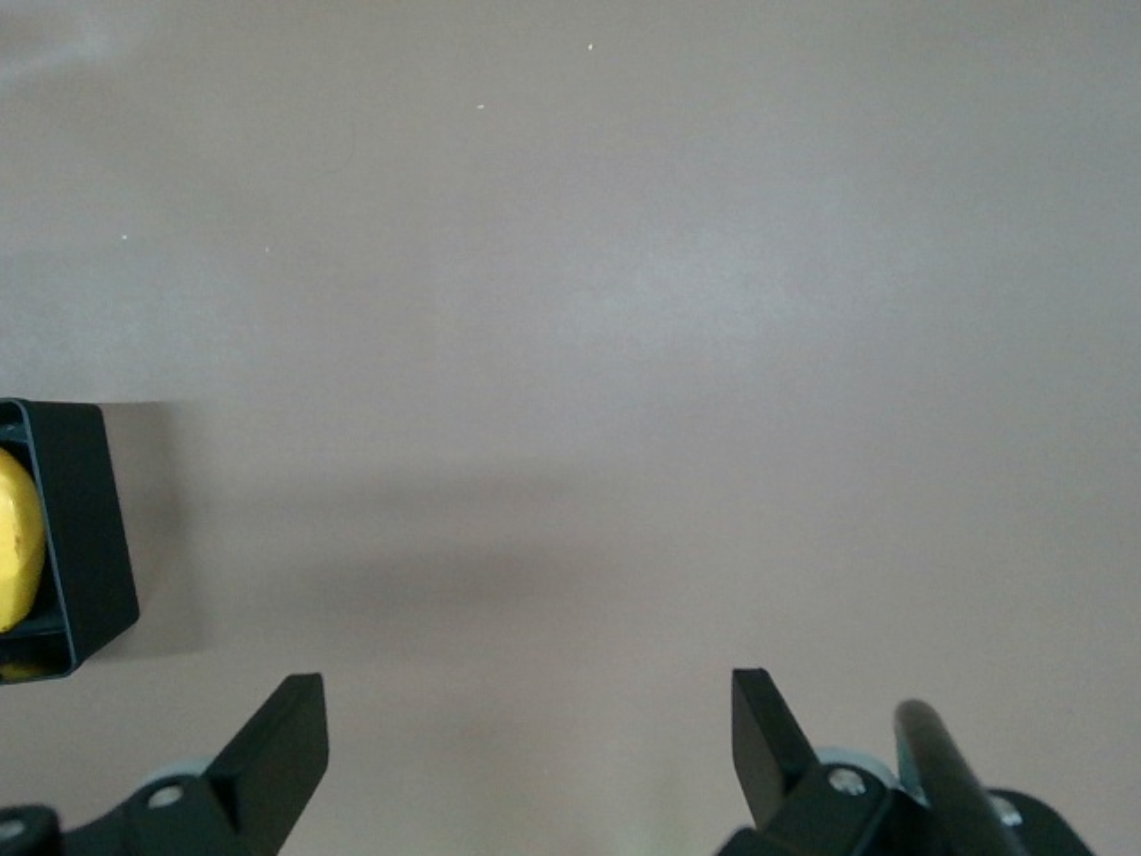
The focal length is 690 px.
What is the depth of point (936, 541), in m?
0.660
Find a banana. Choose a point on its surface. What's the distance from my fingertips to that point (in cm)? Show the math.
Where the fingertips would meet: at (529, 682), depth ~ 16.4 cm
Banana: at (22, 518), depth ~ 58.0 cm
Forward = object depth - fingertip depth = 58.0 - 16.4 = 41.6 cm
Right of the fingertips ~ -45.9 cm
Down from the fingertips ~ 1.4 cm
Distance = sqrt(forward**2 + right**2 + down**2) = sqrt(41.6**2 + (-45.9)**2 + 1.4**2) = 62.0 cm
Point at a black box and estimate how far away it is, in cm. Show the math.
Pixel: (84, 601)
Edges: (69, 403), (69, 673)
Size in the image = 673 - 403 = 270 px
Real size ~ 24.1 cm
Distance from the camera = focal length * real size / size in the image = 690 * 24.1 / 270 = 61.6 cm
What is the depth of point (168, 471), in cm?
67.8
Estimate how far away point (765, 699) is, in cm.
13.3
